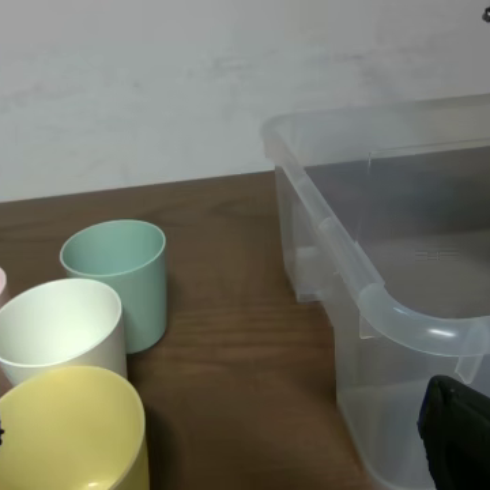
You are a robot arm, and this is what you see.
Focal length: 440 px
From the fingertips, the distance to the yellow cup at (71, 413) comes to sixteen centimetres.
